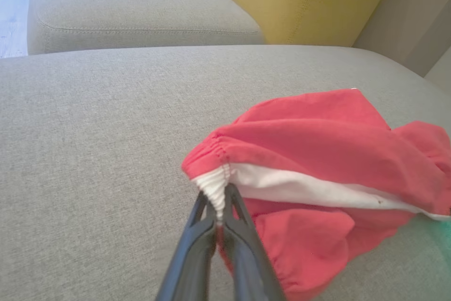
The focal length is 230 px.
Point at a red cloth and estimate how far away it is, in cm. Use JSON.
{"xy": [322, 150], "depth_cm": 12.7}
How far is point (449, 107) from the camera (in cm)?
44.5
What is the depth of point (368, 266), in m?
0.189
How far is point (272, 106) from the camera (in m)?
0.223
